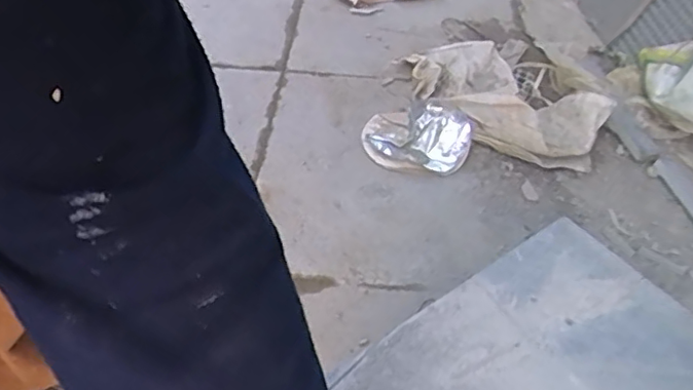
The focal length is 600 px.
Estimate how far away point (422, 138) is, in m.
1.192
